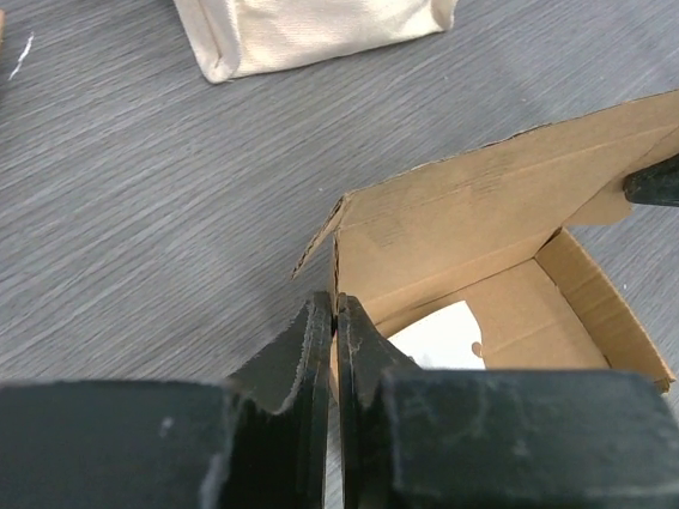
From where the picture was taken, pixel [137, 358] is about 195 millimeters away.
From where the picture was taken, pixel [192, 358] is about 201 millimeters away.
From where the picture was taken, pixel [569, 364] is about 223 millimeters away.
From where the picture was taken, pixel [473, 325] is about 213 millimeters away.
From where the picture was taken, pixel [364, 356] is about 93 millimeters away.
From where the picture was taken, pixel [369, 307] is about 205 millimeters away.
